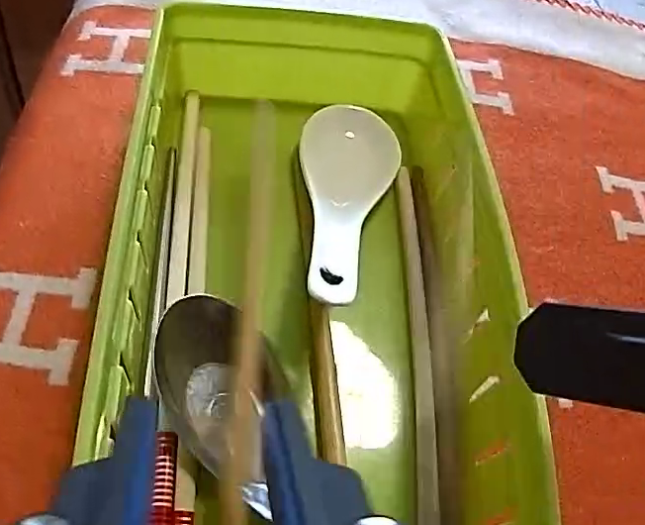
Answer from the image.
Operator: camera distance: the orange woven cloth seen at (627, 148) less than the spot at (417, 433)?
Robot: no
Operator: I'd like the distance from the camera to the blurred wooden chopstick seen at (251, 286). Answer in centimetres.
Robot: 19.6
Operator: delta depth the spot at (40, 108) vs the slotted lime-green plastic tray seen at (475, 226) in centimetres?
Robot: 4.2
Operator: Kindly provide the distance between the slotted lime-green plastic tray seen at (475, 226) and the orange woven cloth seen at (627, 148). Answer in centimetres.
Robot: 15.8
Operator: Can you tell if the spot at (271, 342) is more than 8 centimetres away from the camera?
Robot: yes
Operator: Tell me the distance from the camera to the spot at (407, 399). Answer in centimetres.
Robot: 19.5
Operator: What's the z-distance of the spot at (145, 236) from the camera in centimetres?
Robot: 18.9
